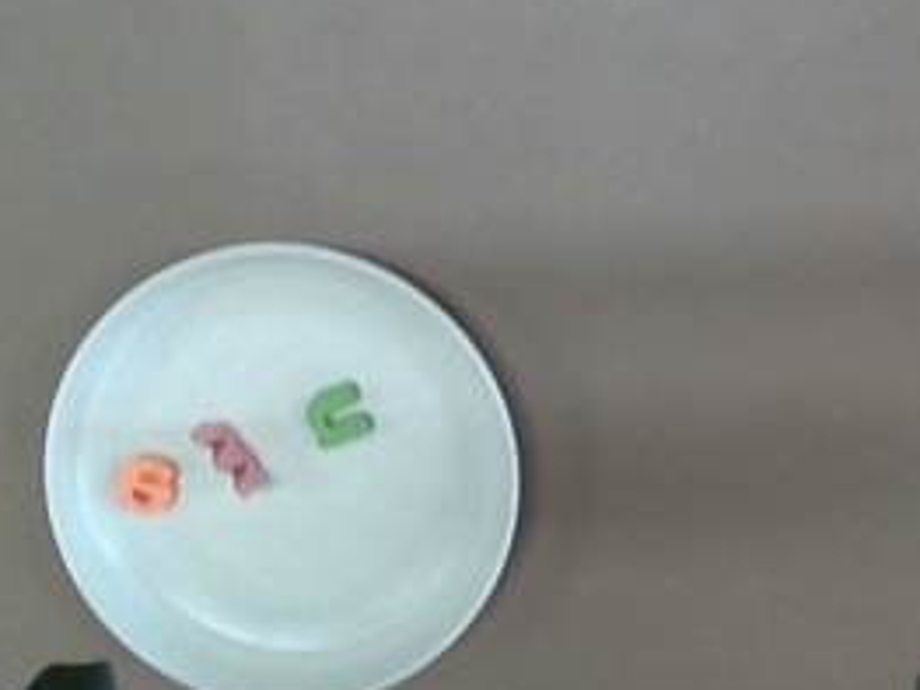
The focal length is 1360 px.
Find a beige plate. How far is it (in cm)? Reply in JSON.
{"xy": [316, 597], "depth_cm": 58.5}
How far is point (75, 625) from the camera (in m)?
0.596
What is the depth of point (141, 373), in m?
0.575
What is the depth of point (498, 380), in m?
0.577
